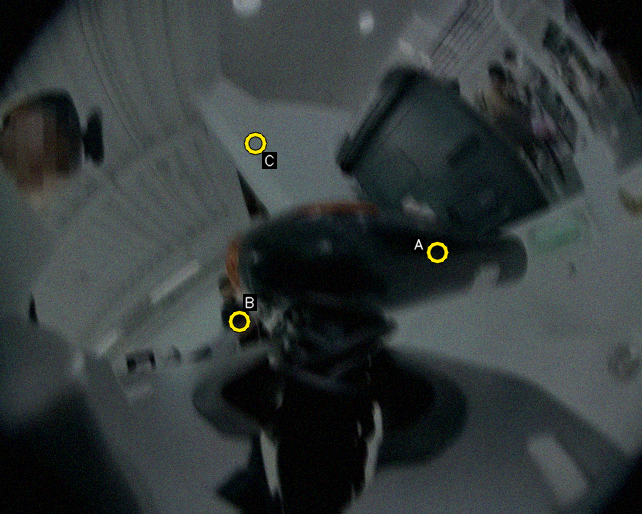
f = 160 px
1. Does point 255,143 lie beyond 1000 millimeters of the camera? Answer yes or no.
No
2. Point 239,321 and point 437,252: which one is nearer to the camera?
Point 437,252
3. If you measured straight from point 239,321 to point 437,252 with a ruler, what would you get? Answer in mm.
Approx. 1805 millimeters
